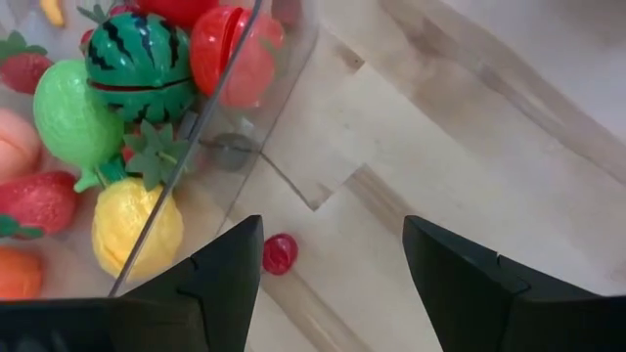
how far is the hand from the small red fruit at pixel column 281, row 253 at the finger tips ~81 mm.
